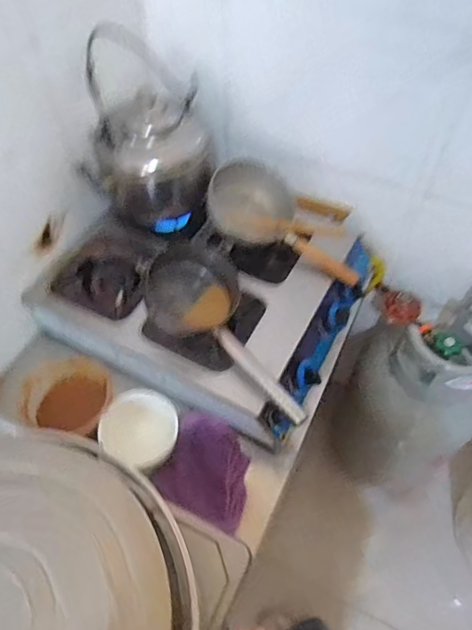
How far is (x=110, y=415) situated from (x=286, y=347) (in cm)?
32.7

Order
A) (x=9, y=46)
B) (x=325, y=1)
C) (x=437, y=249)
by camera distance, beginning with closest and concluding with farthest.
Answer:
1. (x=9, y=46)
2. (x=325, y=1)
3. (x=437, y=249)

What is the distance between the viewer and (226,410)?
0.83 meters

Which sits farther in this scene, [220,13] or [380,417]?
[380,417]

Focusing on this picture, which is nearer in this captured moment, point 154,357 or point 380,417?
point 154,357

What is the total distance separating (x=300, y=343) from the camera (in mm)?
850

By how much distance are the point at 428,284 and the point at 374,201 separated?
0.762 ft

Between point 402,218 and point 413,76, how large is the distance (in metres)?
0.28

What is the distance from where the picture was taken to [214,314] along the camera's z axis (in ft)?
2.73

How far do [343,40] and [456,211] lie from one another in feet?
1.27

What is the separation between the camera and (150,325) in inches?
33.17

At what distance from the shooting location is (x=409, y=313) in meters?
1.07

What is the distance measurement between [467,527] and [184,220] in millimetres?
1048

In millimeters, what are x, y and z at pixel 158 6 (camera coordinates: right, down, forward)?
(-137, -542, 852)

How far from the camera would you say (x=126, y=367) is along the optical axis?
0.89m

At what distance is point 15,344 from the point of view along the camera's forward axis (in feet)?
2.97

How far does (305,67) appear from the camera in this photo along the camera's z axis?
91.1 cm

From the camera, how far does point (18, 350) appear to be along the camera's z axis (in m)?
0.91

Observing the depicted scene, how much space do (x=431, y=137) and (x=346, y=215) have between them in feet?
0.74

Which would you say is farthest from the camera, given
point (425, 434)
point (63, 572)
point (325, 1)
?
point (425, 434)

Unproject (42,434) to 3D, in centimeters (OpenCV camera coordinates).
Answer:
(-25.3, 15.7, 60.9)

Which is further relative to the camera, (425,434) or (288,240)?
(425,434)

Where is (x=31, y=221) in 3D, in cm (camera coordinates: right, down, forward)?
(-37.7, -17.1, 87.1)
